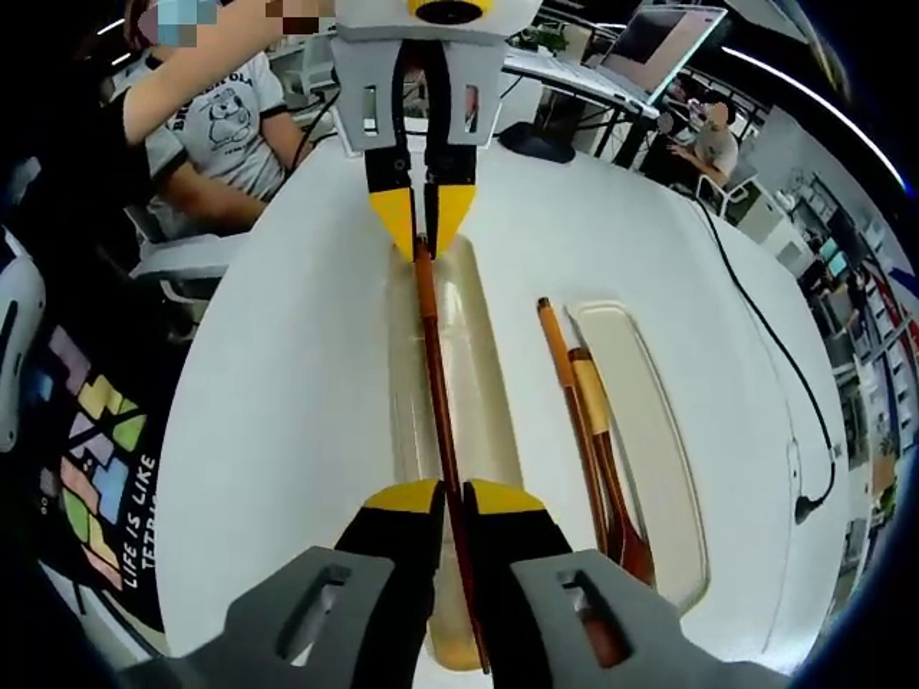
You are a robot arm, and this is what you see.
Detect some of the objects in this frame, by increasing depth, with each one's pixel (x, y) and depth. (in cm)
beige rectangular tray: [484, 439]; 15.0 cm
beige rectangular tray: [652, 464]; 15.1 cm

